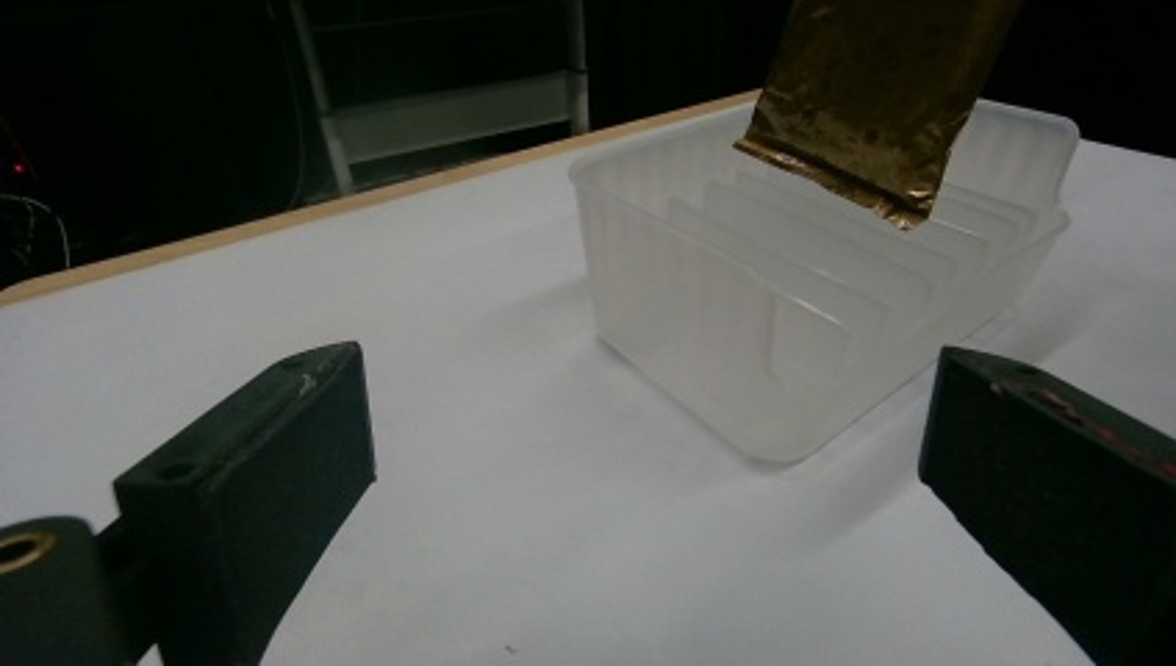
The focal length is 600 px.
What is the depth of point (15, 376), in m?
0.304
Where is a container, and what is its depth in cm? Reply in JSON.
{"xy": [716, 253], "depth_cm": 20.8}
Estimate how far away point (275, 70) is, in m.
1.435
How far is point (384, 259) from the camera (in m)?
0.392
